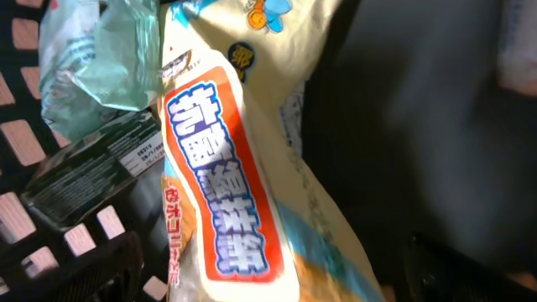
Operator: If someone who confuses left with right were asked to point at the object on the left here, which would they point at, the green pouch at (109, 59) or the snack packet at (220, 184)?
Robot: the snack packet
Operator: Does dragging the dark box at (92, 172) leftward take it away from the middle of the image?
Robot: yes
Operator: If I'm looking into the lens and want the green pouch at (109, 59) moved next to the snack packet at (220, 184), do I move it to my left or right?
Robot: left
